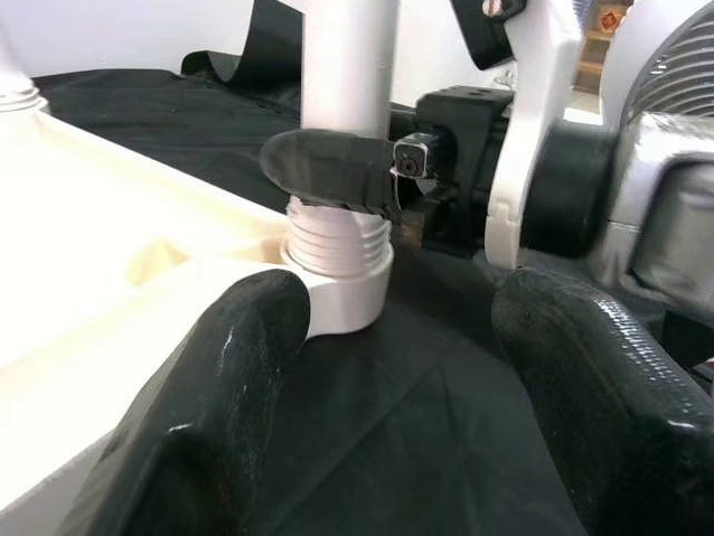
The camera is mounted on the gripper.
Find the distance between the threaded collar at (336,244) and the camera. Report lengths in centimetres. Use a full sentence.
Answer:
The threaded collar at (336,244) is at a depth of 19 centimetres.
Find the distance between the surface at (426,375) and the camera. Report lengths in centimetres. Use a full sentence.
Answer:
The surface at (426,375) is at a depth of 19 centimetres.
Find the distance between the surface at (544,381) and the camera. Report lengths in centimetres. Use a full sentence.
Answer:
The surface at (544,381) is at a depth of 8 centimetres.
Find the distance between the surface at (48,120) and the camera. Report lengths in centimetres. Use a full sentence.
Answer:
The surface at (48,120) is at a depth of 34 centimetres.
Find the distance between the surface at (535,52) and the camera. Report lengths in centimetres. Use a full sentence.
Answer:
The surface at (535,52) is at a depth of 13 centimetres.
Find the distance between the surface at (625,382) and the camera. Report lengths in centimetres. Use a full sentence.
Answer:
The surface at (625,382) is at a depth of 6 centimetres.
